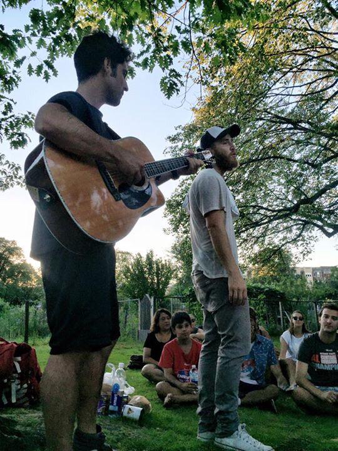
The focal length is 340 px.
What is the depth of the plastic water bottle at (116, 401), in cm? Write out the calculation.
Opposite edges: (118, 383), (112, 415)
Physical span: about 35.4 cm
Span in the image = sqrt((118 - 112)^2 + (415 - 383)^2) = 33 px
Depth = focal length * physical span / span in the image = 340 * 35.4 / 33 = 364.7 cm
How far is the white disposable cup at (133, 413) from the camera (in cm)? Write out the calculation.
Opposite edges: (122, 410), (141, 415)
Physical span: about 21.4 cm
Span in the image = sqrt((141 - 122)^2 + (415 - 410)^2) = 20 px
Depth = focal length * physical span / span in the image = 340 * 21.4 / 20 = 363.8 cm
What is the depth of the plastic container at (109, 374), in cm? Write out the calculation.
Opposite edges: (111, 363), (107, 384)
Physical span: about 27.7 cm
Span in the image = sqrt((111 - 107)^2 + (384 - 363)^2) = 21 px
Depth = focal length * physical span / span in the image = 340 * 27.7 / 21 = 448.5 cm
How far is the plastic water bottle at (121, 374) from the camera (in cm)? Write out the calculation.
Opposite edges: (120, 362), (121, 390)
Physical span: about 35.6 cm
Span in the image = sqrt((121 - 120)^2 + (390 - 362)^2) = 28 px
Depth = focal length * physical span / span in the image = 340 * 35.6 / 28 = 432.3 cm
